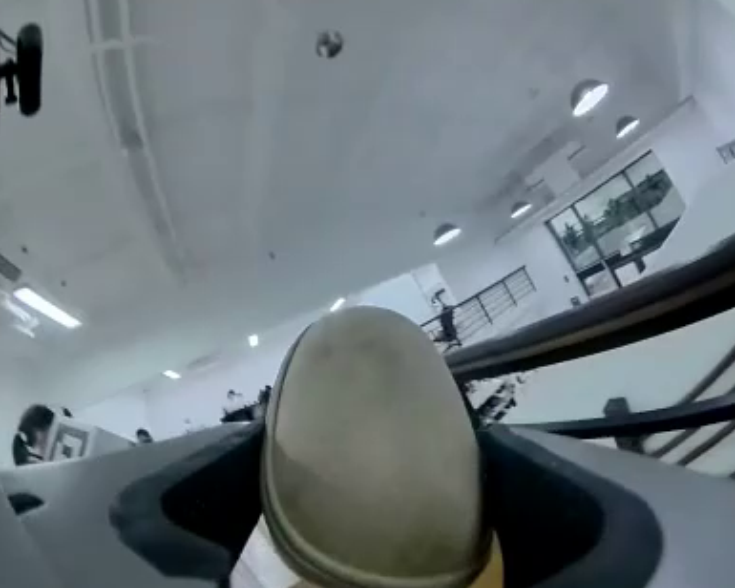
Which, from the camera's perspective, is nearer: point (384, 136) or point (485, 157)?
point (384, 136)

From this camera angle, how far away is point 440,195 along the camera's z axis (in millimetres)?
5055

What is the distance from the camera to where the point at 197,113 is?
2060 millimetres

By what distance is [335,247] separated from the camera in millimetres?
4851

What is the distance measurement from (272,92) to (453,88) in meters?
2.09

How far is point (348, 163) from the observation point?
11.579 feet

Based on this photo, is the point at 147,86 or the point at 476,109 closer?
the point at 147,86

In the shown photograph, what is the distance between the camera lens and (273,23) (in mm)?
1640

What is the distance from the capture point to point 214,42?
1.58 meters

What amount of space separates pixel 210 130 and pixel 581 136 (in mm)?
5884

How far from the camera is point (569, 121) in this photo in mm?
3877

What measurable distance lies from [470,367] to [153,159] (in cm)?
300.6

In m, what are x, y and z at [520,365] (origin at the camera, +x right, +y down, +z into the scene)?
(0.301, 0.144, 0.522)

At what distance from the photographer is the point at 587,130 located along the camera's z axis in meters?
4.02

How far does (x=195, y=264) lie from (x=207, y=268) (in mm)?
194

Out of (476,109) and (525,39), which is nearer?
(525,39)

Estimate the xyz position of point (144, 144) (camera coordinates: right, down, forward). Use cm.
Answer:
(-187.9, -123.3, 190.3)

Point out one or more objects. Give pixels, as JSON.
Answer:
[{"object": "glasses case", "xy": [371, 441]}]
